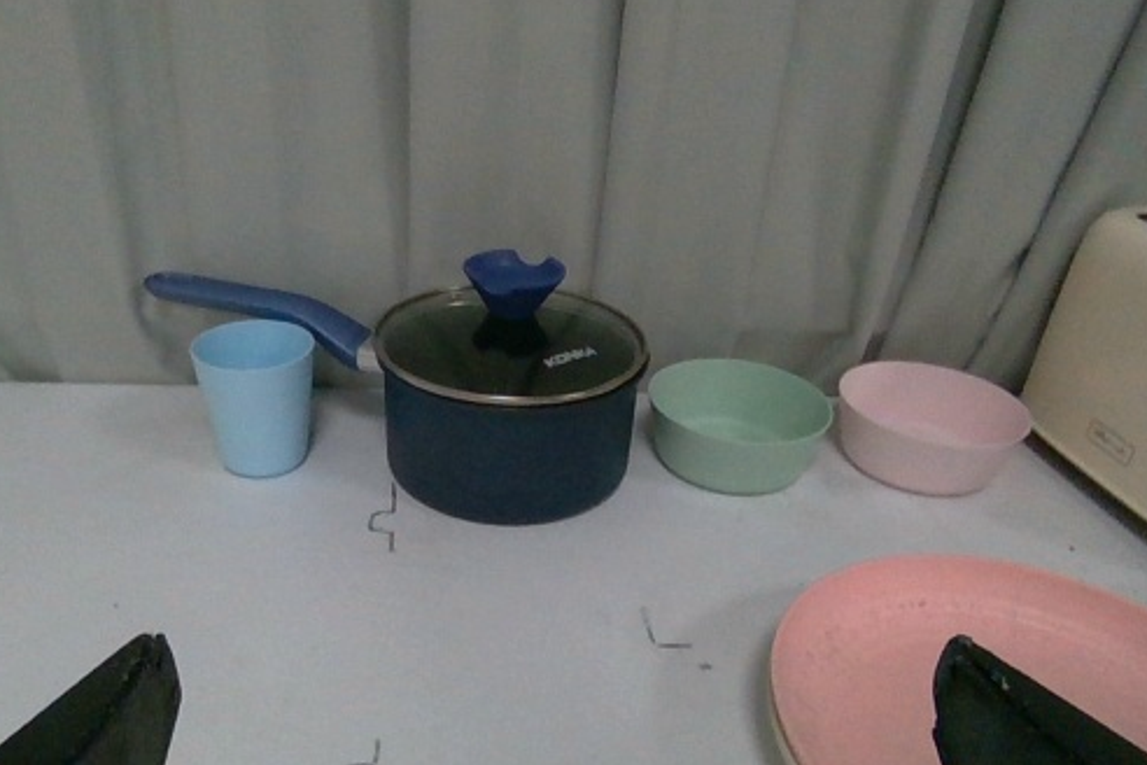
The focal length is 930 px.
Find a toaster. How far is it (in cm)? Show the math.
Location: (1113, 381)
Opposite edges: (1110, 213), (1110, 493)
Apparent span = 493 - 213 = 280 px
True span ≈ 18.5 cm
Distance from the camera = focal length * true span / apparent span = 930 * 18.5 / 280 = 61.4 cm
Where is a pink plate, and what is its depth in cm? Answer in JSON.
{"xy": [859, 644], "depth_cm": 46.8}
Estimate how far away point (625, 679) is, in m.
0.460
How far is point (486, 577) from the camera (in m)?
0.532
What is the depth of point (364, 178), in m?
0.616
